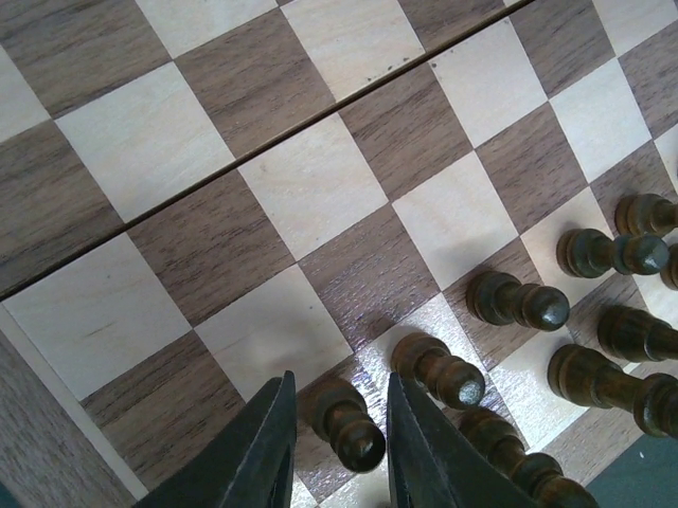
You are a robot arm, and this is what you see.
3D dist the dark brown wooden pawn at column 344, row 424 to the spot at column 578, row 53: 131 mm.
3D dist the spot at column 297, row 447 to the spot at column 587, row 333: 98 mm.
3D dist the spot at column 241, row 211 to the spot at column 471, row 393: 70 mm.
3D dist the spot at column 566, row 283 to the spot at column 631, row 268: 23 mm.
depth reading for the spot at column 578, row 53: 129 mm.
